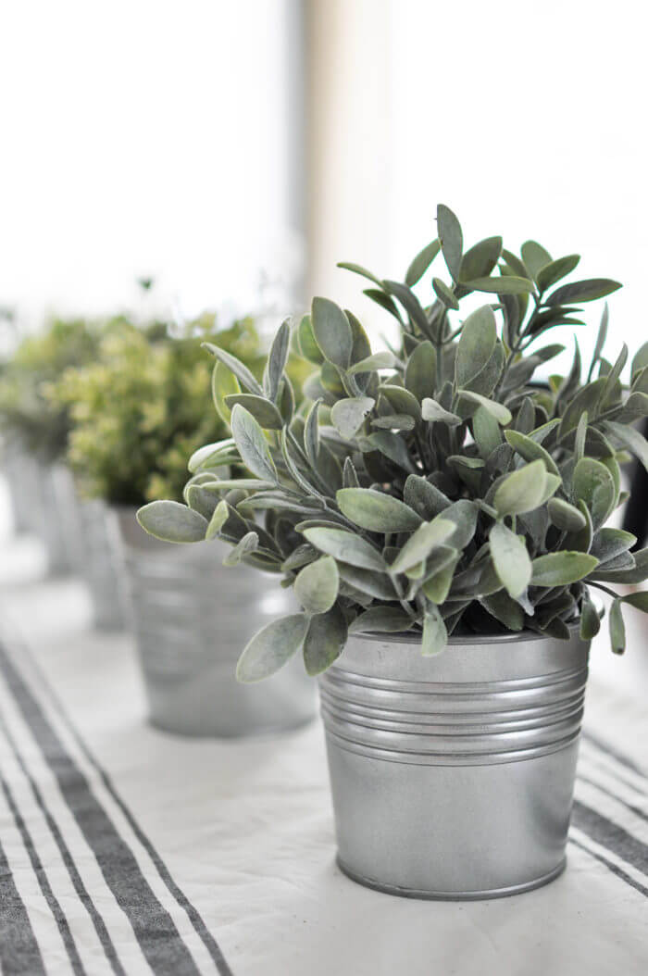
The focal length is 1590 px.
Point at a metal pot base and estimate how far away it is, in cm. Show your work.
Pixel: (453, 894)
Edge pixels: (340, 869), (558, 877)
Size in pixels = √((558 - 340)² + (877 - 869)²) = 218 px
Physical size ≈ 10.0 cm
Depth = focal length · physical size / size in pixels = 1590 · 10.0 / 218 = 72.9 cm
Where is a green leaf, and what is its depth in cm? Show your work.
Pixel: (377, 510)
Edge pixels: (336, 497), (419, 524)
Size in pixels = √((419 - 336)² + (524 - 497)²) = 87 px
Physical size ≈ 3.7 cm
Depth = focal length · physical size / size in pixels = 1590 · 3.7 / 87 = 67.6 cm
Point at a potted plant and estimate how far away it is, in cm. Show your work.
Pixel: (163, 575)
Edge pixels: (125, 323), (224, 733)
Size in pixels = √((224 - 125)² + (733 - 323)²) = 422 px
Physical size ≈ 26.5 cm
Depth = focal length · physical size / size in pixels = 1590 · 26.5 / 422 = 99.8 cm
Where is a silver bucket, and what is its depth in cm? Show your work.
Pixel: (454, 762)
Edge pixels: (390, 891), (517, 635)
Size in pixels = √((517 - 390)² + (891 - 635)²) = 286 px
Physical size ≈ 12.9 cm
Depth = focal length · physical size / size in pixels = 1590 · 12.9 / 286 = 71.7 cm
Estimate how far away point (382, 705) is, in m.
0.715
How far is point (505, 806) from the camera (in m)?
0.714
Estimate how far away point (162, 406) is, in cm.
102.1
